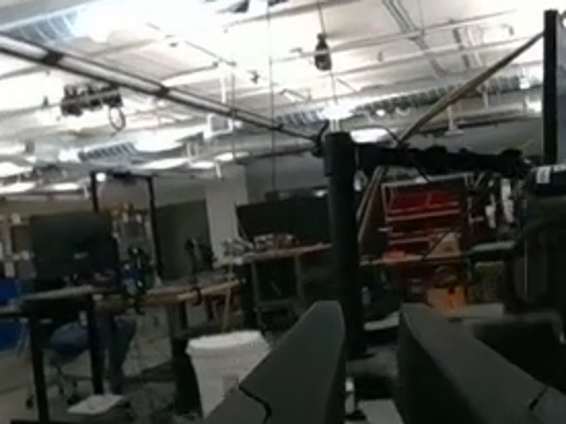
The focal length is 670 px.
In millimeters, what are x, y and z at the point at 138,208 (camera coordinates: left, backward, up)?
(1254, -5891, 26)

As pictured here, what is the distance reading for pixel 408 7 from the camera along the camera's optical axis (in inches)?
188.53

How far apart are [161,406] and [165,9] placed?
259.5 cm

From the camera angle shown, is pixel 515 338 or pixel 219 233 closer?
pixel 515 338

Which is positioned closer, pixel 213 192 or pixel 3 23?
pixel 3 23

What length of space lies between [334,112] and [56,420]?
3.283 m

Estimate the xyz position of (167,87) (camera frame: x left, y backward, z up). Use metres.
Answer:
(0.950, -5.574, 1.030)

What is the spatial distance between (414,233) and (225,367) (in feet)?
7.846

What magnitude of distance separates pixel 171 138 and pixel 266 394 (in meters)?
6.006

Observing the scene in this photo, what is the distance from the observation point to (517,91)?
16.752 ft

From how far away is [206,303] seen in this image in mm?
5194

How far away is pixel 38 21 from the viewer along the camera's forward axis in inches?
160.21

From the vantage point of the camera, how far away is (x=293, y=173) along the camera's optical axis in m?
5.895

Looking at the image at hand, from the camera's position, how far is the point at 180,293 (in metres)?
4.869

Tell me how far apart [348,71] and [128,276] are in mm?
2488

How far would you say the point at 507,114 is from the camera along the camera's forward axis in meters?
5.125

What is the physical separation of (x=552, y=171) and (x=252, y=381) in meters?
0.658

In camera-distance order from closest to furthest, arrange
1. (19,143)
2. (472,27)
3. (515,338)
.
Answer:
(515,338) → (472,27) → (19,143)

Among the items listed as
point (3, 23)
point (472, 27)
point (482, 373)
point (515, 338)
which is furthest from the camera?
point (472, 27)

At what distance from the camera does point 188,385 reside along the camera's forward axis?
178.25 inches

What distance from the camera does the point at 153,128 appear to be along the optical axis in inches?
234.81

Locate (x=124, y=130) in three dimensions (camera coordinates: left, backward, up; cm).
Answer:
(139.7, -596.3, 71.8)

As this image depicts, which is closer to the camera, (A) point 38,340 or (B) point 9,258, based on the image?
(A) point 38,340
